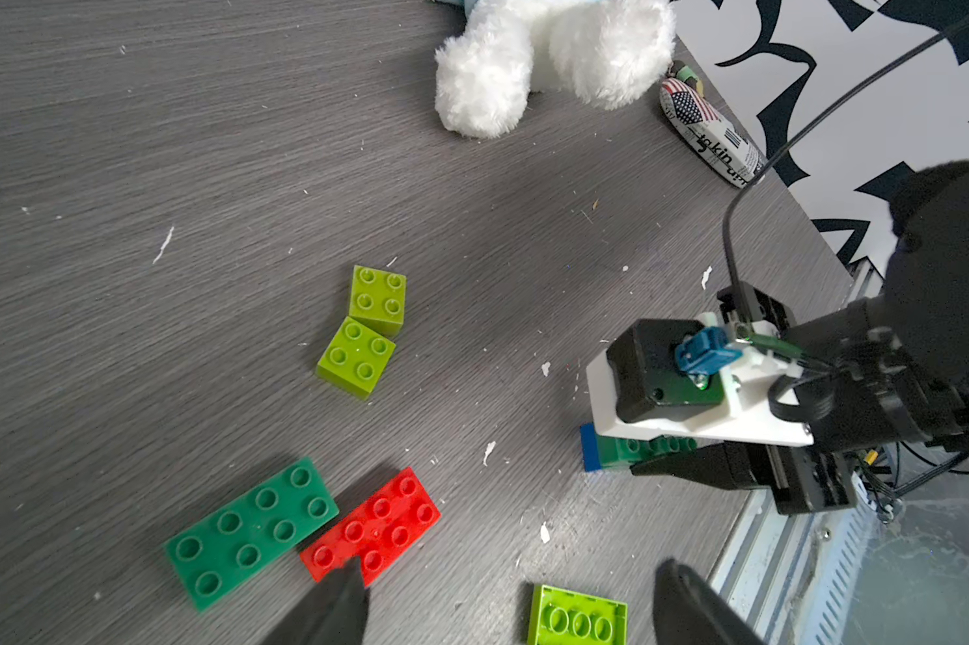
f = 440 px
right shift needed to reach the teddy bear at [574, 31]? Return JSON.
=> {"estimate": true}
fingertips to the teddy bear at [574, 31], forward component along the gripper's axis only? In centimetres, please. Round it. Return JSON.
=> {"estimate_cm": 32}
